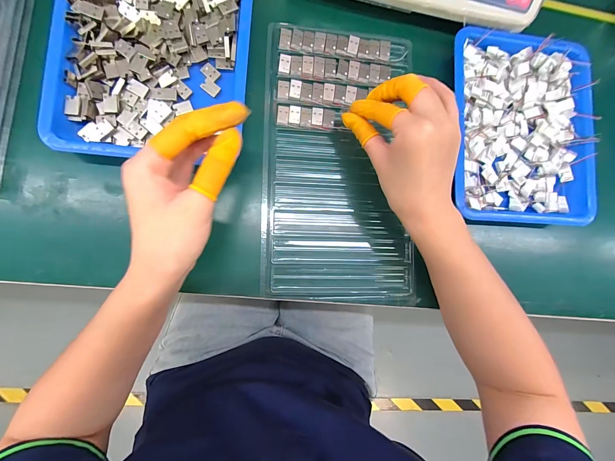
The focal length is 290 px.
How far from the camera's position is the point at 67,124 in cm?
25.9

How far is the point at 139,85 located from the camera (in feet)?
0.900

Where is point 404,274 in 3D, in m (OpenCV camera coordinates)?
(0.104, 0.047, 0.308)

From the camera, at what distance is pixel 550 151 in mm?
344

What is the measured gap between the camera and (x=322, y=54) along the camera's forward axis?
1.024 ft

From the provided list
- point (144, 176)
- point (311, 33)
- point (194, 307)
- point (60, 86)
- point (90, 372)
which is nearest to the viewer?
point (144, 176)

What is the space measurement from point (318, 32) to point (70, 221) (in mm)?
317

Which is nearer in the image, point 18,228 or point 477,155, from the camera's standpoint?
point 18,228

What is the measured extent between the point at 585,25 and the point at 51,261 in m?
0.725

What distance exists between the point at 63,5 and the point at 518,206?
49.9 cm

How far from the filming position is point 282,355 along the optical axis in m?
0.420

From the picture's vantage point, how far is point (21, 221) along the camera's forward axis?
262mm

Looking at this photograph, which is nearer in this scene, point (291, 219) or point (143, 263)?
point (143, 263)

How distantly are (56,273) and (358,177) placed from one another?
12.07 inches

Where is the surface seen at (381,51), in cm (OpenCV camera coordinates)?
(8.3, -20.1, 32.2)

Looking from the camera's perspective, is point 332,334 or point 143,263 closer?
point 143,263

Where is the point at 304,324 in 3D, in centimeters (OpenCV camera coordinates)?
(-0.5, 15.5, 47.2)

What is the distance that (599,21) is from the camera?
15.81 inches

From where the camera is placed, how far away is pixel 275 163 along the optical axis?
11.63 inches

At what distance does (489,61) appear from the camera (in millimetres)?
329

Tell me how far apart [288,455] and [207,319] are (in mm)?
249

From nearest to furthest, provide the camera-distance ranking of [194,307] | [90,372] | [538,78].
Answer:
[90,372] < [538,78] < [194,307]

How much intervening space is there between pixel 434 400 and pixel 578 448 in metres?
1.017
